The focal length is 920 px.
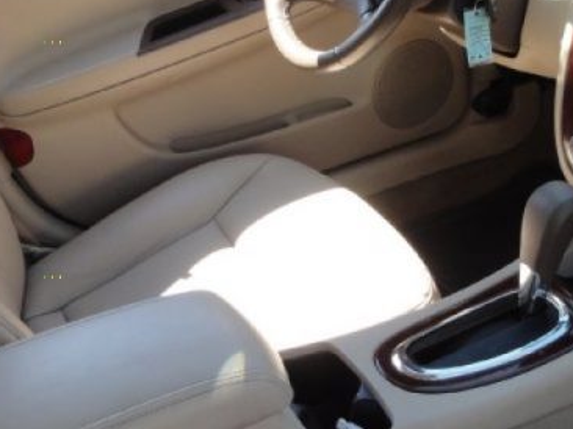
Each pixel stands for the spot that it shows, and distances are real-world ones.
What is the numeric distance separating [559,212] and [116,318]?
24.3 inches

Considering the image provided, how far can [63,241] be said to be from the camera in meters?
1.86

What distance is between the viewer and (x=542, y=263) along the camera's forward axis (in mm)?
1295

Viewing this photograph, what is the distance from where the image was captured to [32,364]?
0.93 meters

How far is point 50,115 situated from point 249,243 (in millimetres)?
541

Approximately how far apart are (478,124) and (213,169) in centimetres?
71

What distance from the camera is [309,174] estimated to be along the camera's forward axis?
1.69 meters

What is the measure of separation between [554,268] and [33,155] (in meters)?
1.05

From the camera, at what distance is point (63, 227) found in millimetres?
1865

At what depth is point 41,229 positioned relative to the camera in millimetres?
1842

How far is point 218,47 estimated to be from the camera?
1.87 meters

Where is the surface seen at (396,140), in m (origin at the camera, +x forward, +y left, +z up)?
(2.07, -0.25, 0.17)

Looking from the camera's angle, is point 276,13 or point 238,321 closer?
point 238,321

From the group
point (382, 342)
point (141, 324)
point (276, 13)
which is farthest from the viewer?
point (276, 13)

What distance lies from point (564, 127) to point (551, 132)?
0.85 metres

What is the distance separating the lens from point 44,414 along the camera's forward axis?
879 mm

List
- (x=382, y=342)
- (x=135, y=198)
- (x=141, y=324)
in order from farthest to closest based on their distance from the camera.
(x=135, y=198) > (x=382, y=342) > (x=141, y=324)

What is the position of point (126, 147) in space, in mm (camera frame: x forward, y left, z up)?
(1899, 323, 135)

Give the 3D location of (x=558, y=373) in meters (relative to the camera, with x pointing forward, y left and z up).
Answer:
(1.21, -0.36, -0.21)

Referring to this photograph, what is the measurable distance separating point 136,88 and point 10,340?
0.96m

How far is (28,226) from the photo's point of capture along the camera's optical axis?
1835 millimetres

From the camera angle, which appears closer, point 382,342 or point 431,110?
point 382,342

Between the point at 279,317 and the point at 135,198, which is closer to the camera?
the point at 279,317
